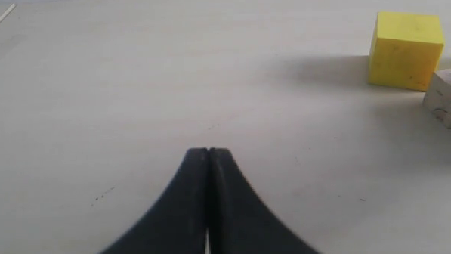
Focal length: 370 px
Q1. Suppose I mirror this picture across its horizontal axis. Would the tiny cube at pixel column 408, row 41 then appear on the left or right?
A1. right

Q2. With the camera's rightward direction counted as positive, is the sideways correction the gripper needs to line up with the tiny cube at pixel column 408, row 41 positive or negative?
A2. positive

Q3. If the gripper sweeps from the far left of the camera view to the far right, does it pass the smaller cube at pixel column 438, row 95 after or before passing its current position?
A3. after

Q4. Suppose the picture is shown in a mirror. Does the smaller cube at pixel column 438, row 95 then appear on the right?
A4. no

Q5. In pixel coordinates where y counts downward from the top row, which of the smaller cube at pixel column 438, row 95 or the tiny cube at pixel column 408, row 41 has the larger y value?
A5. the smaller cube

